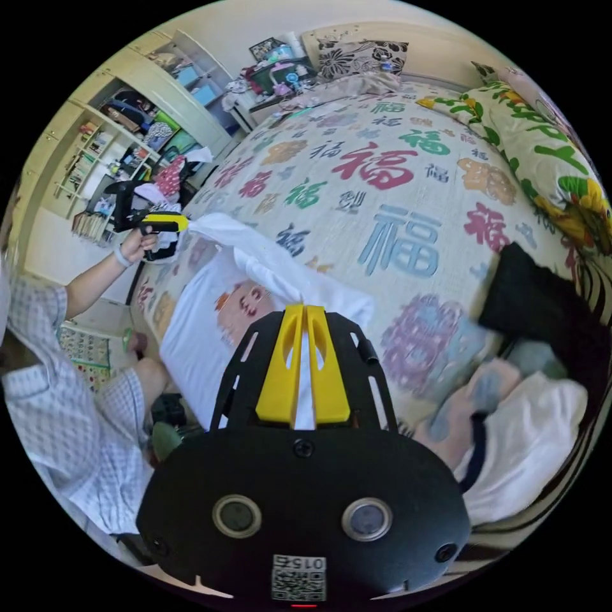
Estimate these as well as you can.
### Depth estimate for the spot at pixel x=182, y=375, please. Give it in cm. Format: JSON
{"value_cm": 40.1}

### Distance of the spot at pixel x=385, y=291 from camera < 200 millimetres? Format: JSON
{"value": false}

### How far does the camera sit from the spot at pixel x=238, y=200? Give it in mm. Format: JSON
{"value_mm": 474}

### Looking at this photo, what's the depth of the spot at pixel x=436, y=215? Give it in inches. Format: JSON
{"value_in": 9.6}

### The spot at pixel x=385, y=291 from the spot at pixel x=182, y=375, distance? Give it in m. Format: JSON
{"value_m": 0.516}

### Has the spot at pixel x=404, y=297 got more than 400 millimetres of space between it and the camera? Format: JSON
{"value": false}

